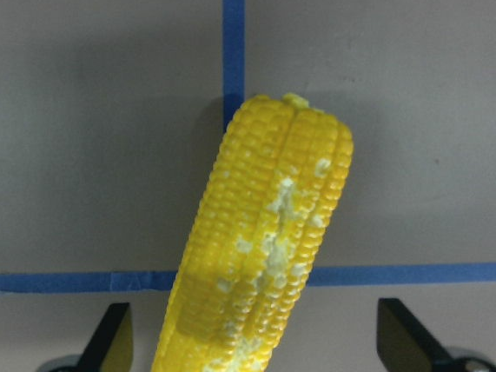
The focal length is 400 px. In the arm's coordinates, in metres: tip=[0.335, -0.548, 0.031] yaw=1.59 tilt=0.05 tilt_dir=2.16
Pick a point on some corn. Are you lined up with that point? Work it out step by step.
Corn: at (276, 181)
Going straight down, the gripper lands at: (251, 309)
Error right in the image ~ 0.008 m
Error up in the image ~ 0.053 m
Image right, in the arm's axes = (cos(yaw), sin(yaw)) = (cos(1.59), sin(1.59)) = (-0.019, 1.000)
Image up, in the arm's axes = (-sin(yaw), cos(yaw)) = (-1.000, -0.019)
Move = error right * image right + error up * image up = 0.008 * (-0.019, 1.000) + 0.053 * (-1.000, -0.019) = (-0.053, 0.007) m
Target = tip + move = (0.335, -0.548) + (-0.053, 0.007) = (0.282, -0.541) m
Length of the move = sqrt((-0.053)**2 + 0.007**2) = 0.053 m
Lined up (within 0.02 m)? 0.053 >= 0.02, so no
